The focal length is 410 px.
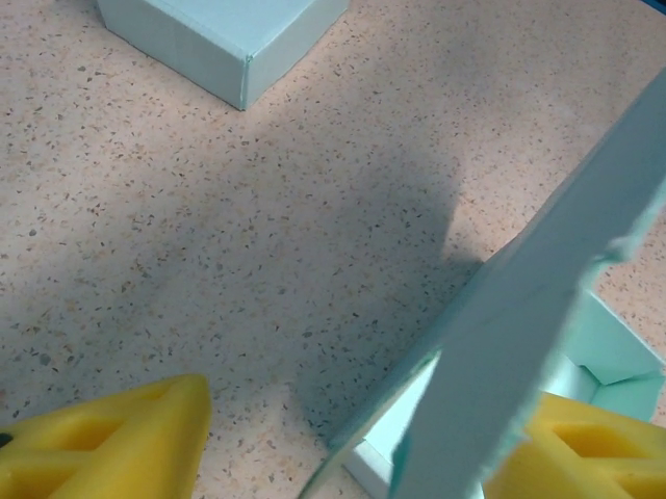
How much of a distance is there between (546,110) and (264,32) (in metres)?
0.254

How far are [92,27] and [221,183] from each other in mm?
138

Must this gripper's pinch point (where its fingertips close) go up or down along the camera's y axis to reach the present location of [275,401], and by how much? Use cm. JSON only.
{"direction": "down", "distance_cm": 3.9}

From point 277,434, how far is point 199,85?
0.212 metres

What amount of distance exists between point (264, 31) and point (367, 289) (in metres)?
0.163

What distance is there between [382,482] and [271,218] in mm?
144

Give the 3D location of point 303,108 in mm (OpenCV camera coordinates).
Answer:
(-20, -96, 276)

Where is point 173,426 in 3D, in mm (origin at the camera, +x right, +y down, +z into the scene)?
(-30, 33, 76)

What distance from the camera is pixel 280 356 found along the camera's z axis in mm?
203

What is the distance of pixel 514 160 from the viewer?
312 millimetres

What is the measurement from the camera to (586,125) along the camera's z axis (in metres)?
0.358

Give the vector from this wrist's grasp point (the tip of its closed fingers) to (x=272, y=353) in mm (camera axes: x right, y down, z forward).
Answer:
(-32, 18, 109)

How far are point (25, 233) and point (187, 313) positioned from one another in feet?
0.285

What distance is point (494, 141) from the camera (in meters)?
0.315

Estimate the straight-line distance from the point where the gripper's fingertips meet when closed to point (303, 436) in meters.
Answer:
0.112

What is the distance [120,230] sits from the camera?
0.679 ft

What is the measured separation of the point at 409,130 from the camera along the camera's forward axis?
0.294m

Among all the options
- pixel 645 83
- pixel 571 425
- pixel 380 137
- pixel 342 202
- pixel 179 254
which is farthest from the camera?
pixel 645 83

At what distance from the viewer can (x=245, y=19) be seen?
0.777ft

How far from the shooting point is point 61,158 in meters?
0.215

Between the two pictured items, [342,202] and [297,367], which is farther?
[342,202]

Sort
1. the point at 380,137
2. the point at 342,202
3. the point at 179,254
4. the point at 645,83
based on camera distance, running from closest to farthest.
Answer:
the point at 179,254, the point at 342,202, the point at 380,137, the point at 645,83

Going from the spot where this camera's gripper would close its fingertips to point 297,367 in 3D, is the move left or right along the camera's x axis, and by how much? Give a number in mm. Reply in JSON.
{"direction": "left", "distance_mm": 19}

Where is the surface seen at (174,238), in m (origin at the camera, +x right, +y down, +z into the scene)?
(-0.084, -0.005, 0.213)

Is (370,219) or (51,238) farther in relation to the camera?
(370,219)

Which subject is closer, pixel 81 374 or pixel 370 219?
pixel 81 374

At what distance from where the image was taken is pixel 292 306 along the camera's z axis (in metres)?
0.215
